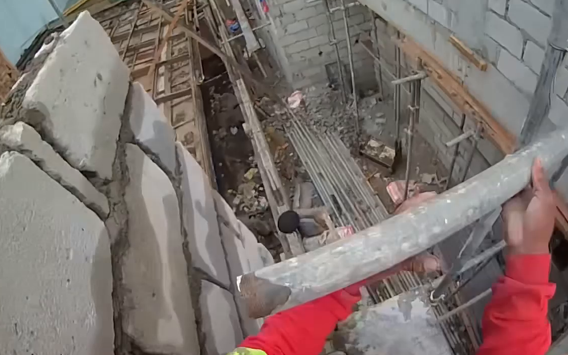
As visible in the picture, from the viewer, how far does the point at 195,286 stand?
0.580 meters

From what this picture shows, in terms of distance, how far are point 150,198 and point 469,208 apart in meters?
0.517

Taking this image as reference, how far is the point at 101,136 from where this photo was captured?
44.7 cm

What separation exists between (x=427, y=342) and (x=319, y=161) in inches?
189.48

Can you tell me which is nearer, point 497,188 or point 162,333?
point 497,188

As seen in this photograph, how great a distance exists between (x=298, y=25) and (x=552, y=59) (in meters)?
5.561

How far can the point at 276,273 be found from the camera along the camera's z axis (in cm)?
28.7

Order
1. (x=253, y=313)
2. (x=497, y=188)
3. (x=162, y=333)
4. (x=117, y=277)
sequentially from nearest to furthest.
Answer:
(x=253, y=313) < (x=497, y=188) < (x=117, y=277) < (x=162, y=333)

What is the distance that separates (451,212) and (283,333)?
9.26 inches

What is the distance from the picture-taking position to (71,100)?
378 millimetres

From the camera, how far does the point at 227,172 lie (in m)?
6.486

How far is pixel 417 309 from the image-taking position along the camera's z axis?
1.192 metres

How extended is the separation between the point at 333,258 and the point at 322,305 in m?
0.097

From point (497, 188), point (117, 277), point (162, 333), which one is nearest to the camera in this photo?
point (497, 188)

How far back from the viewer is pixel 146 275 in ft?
1.402

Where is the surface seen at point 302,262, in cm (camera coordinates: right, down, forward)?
(1.8, 8.2, 29.2)

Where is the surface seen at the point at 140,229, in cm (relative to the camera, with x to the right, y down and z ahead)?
(-23.3, 8.9, 46.6)

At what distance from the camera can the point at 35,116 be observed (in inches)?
11.41

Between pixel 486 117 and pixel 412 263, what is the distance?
96.95 inches

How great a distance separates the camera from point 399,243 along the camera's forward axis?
290 millimetres

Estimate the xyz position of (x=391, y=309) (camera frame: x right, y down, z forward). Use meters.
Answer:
(0.468, 0.579, 1.208)
